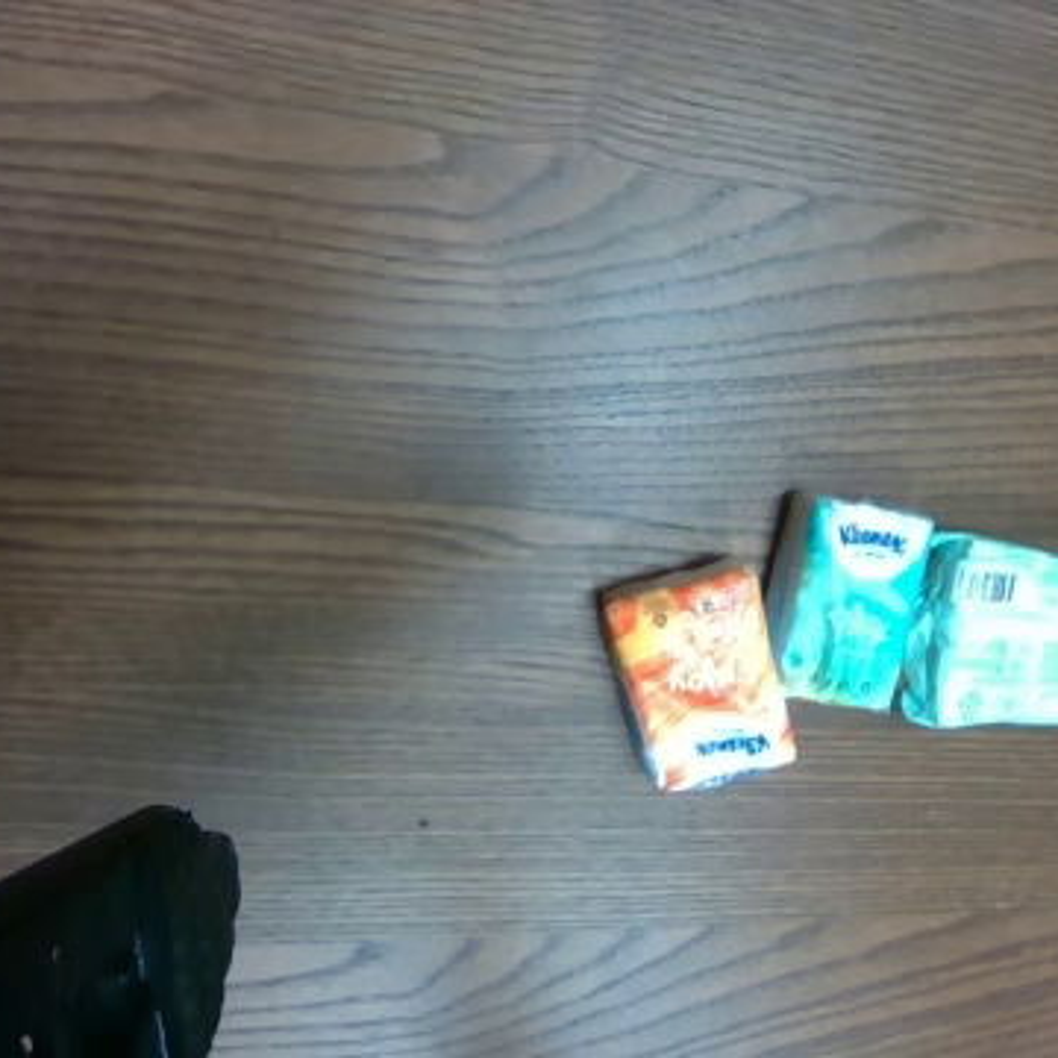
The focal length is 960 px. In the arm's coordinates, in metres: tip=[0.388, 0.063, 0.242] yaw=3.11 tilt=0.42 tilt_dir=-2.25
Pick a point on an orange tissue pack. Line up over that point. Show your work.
Orange tissue pack: pixel (689, 645)
Spot straight below the gripper: (486, 540)
Offset right in the picture: about 0.065 m
Offset up in the picture: about -0.035 m
Picture right, in the arm's axes = (cos(yaw), sin(yaw)) = (cos(3.11), sin(3.11)) = (-1.000, 0.032)
Picture up, in the arm's axes = (-sin(yaw), cos(yaw)) = (-0.032, -1.000)
Move = offset right * picture right + offset up * picture up = 0.065 * (-1.000, 0.032) + (-0.035) * (-0.032, -1.000) = (-0.064, 0.037) m
Target = tip + move = (0.388, 0.063) + (-0.064, 0.037) = (0.324, 0.100) m
Length of the move = sqrt((-0.064)^2 + 0.037^2) = 0.074 m
Lined up already (within 0.02 m)? 0.074 >= 0.02, so no
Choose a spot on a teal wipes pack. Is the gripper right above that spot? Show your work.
Teal wipes pack: pixel (853, 545)
Spot straight below the gripper: (486, 540)
Offset right in the picture: about 0.125 m
Offset up in the picture: about -0.002 m
Picture right, in the arm's axes = (cos(yaw), sin(yaw)) = (cos(3.11), sin(3.11)) = (-1.000, 0.032)
Picture up, in the arm's axes = (-sin(yaw), cos(yaw)) = (-0.032, -1.000)
Move = offset right * picture right + offset up * picture up = 0.125 * (-1.000, 0.032) + (-0.002) * (-0.032, -1.000) = (-0.125, 0.006) m
Target = tip + move = (0.388, 0.063) + (-0.125, 0.006) = (0.263, 0.069) m
Length of the move = sqrt((-0.125)^2 + 0.006^2) = 0.125 m
Lined up (within 0.02 m)? 0.125 >= 0.02, so no
